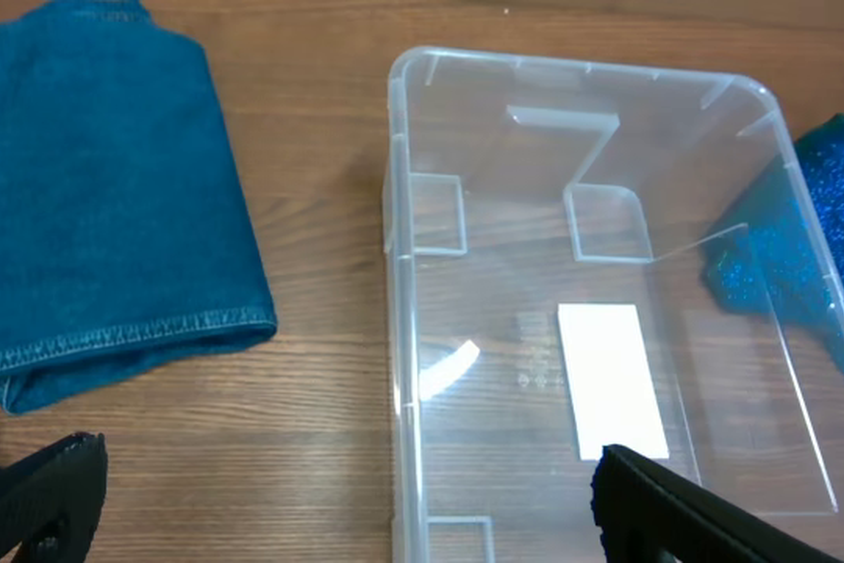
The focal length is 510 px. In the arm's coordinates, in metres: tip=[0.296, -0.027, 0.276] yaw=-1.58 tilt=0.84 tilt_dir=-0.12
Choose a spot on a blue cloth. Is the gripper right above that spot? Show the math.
Blue cloth: pixel (52, 119)
Where the gripper would land: (296, 476)
Error right in the picture ≈ -0.192 m
Error up in the picture ≈ 0.243 m
Picture right, in the arm's axes = (cos(yaw), sin(yaw)) = (cos(-1.58), sin(-1.58)) = (-0.009, -1.000)
Picture up, in the arm's axes = (-sin(yaw), cos(yaw)) = (1.000, -0.009)
Move = error right · picture right + error up · picture up = -0.192 · (-0.009, -1.000) + 0.243 · (1.000, -0.009) = (0.245, 0.190) m
Target = tip + move = (0.296, -0.027) + (0.245, 0.190) = (0.541, 0.163) m
Distance to move = √(0.245² + 0.190²) = 0.310 m
Lined up (within 0.02 m)? 0.310 ≥ 0.02, so no
